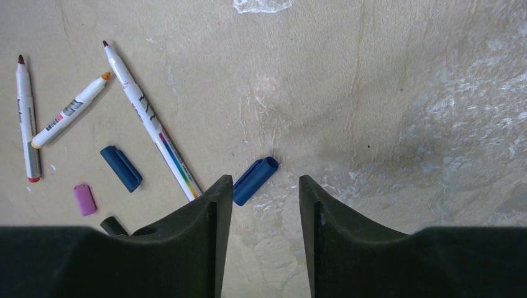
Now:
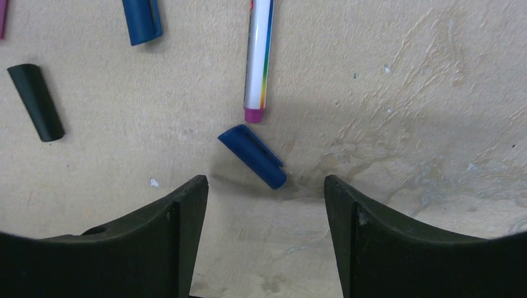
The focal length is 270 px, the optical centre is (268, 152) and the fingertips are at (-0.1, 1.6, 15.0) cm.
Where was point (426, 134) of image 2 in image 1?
[301, 167]
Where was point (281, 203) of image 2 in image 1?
[254, 249]
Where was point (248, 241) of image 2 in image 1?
[255, 281]
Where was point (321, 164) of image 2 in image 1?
[256, 215]
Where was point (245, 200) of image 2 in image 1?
[235, 253]
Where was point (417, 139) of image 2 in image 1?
[298, 173]
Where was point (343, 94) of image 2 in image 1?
[235, 167]
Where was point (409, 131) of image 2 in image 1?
[289, 170]
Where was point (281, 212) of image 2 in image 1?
[258, 254]
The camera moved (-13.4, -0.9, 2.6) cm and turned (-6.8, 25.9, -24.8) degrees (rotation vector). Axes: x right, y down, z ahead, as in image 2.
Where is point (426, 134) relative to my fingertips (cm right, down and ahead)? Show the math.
Same point in image 1: (301, 167)
Lens distortion: small
Without the rotation = (301, 167) rotated by (6.8, -25.9, 24.8) degrees = (176, 121)
Disparity in x = 176 - 426 = -250 px
Pixels from centre = 176 - 268 = -92 px
Depth = (focal length * move right - pixels from centre * move ahead) / disparity = (270 * (-13.4) - (-92) * 2.6) / (-250) = (-3618 - (-239.2)) / (-250) = -3378.8 / (-250) = 13.5 cm
Right of the camera = (x - centre x) * depth / focal length = (426 - 268) * 13.5 / 270 = 7.9 cm
Down from the camera = (y - centre y) * depth / focal length = (134 - 152) * 13.5 / 270 = -0.9 cm
From the fingertips = (right, down, depth) - fingertips = (7.9, -0.9, 13.5) - (-0.1, 1.6, 15.0) = (8.0, -2.5, -1.5) cm
Between the fingers? no
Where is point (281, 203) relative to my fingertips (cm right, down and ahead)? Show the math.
Same point in image 1: (254, 249)
Lens distortion: small
Without the rotation = (254, 249) rotated by (6.8, -25.9, 24.8) degrees = (85, 183)
Disparity in x = 85 - 281 = -196 px
Pixels from centre = 85 - 268 = -183 px
Depth = (focal length * move right - pixels from centre * move ahead) / disparity = (270 * (-13.4) - (-183) * 2.6) / (-196) = (-3618 - (-475.8)) / (-196) = -3142.2 / (-196) = 16.0 cm
Right of the camera = (x - centre x) * depth / focal length = (281 - 268) * 16.0 / 270 = 0.8 cm
Down from the camera = (y - centre y) * depth / focal length = (203 - 152) * 16.0 / 270 = 3.0 cm
From the fingertips = (right, down, depth) - fingertips = (0.8, 3.0, 16.0) - (-0.1, 1.6, 15.0) = (0.9, 1.4, 1.0) cm
Between the fingers? maybe
